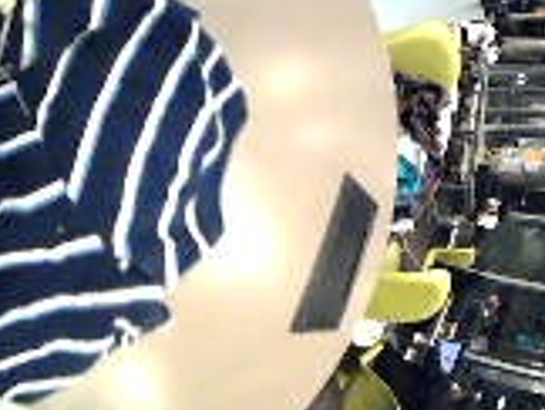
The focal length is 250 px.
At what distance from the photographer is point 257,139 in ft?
0.767

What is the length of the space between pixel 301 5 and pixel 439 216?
3.872 m

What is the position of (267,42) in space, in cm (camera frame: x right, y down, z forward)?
(-0.7, -16.1, 22.0)

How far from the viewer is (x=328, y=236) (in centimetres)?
33.6

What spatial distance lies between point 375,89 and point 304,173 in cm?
22.6

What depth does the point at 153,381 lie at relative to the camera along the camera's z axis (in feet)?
0.630

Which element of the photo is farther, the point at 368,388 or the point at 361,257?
the point at 368,388

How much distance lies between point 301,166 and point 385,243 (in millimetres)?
310

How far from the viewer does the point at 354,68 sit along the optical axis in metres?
0.329

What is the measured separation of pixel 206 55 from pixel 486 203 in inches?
150.34

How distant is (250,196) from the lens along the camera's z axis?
0.240 metres

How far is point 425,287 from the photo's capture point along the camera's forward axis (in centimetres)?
71.1

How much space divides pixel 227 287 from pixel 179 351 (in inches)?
2.96

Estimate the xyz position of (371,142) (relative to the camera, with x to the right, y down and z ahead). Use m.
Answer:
(0.163, -0.101, 0.389)

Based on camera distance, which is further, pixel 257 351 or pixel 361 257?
pixel 361 257

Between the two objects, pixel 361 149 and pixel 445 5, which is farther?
pixel 445 5

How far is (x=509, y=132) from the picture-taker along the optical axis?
4111 mm

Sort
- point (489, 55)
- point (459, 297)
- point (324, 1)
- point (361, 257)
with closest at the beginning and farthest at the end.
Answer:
point (324, 1) < point (361, 257) < point (459, 297) < point (489, 55)

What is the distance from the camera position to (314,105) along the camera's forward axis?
282mm

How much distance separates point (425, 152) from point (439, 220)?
2.987 meters

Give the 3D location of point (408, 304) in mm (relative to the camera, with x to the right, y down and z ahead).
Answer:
(498, 377, 833)

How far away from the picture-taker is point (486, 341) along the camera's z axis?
2556 mm

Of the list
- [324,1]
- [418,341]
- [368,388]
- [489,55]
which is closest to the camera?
[324,1]
